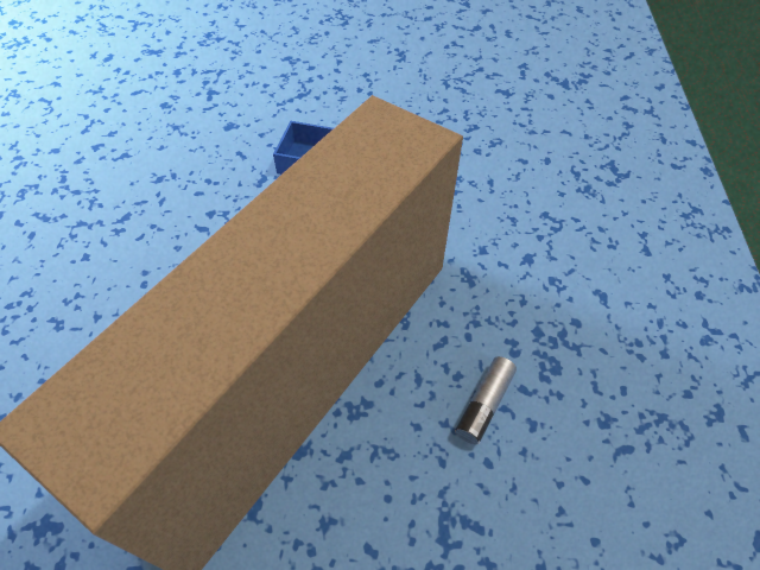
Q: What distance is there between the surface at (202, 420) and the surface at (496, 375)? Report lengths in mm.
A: 170 mm.
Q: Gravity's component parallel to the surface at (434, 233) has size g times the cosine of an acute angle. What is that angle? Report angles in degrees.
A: 0°.
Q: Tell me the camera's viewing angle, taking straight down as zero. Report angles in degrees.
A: 35°.
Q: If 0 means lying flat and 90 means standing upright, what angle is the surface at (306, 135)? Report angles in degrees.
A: 89°.
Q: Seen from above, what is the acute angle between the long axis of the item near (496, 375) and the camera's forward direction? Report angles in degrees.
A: 31°.
